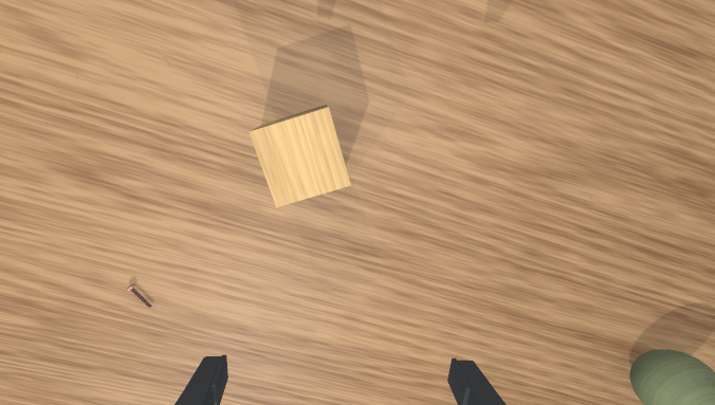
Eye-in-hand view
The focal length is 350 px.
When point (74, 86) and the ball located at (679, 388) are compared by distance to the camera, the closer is point (74, 86).
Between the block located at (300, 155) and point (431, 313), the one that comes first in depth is the block located at (300, 155).
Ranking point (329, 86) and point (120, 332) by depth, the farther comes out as point (120, 332).
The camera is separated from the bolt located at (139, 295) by 256 mm.
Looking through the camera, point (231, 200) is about 247 mm away.
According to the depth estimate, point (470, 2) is 228 mm from the camera.
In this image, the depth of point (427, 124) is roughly 248 mm.
